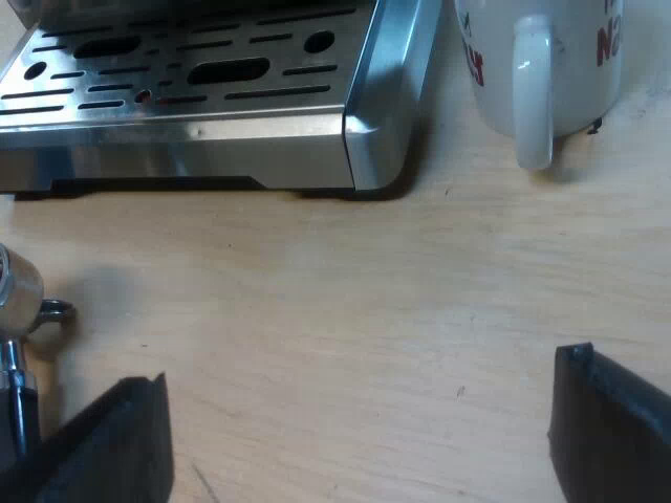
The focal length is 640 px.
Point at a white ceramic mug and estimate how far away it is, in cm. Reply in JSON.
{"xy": [535, 63], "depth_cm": 28.6}
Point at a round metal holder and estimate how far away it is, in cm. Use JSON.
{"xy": [17, 289], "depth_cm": 34.0}
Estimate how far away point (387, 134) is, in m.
0.337
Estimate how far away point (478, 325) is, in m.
0.309
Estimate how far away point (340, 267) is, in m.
0.353
